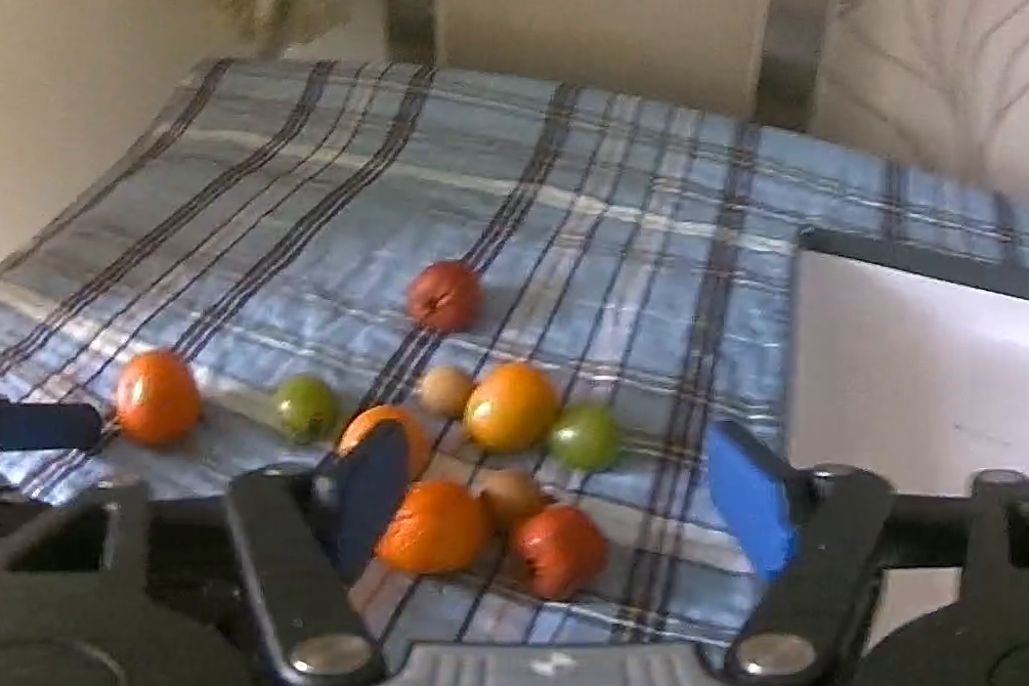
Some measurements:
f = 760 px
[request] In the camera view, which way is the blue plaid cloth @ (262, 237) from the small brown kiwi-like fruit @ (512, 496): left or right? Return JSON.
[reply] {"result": "left"}
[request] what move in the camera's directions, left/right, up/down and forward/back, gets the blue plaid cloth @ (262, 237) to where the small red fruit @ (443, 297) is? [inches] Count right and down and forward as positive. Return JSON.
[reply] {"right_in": 4.7, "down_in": 1.1, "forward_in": -2.9}
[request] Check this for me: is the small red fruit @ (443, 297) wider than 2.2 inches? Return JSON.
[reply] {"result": false}
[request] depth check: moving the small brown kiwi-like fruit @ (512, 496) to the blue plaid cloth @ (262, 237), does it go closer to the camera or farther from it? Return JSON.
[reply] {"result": "farther"}
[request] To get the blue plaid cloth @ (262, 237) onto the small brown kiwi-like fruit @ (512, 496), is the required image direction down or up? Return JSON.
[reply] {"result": "down"}
